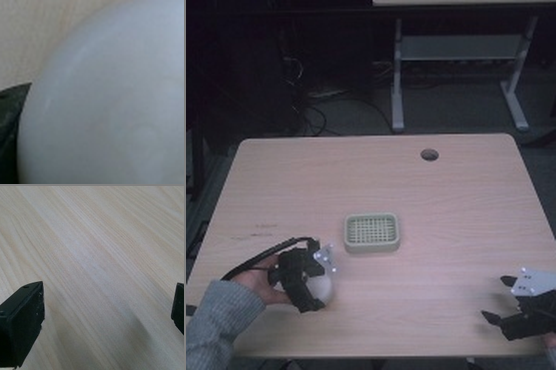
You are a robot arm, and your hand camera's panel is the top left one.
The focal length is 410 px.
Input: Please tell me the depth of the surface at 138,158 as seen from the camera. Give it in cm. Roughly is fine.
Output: ~7 centimeters
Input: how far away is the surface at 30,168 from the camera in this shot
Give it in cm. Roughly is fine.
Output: ~8 centimeters
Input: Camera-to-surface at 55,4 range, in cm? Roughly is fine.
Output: ~13 centimeters
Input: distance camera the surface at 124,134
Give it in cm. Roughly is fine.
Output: ~7 centimeters
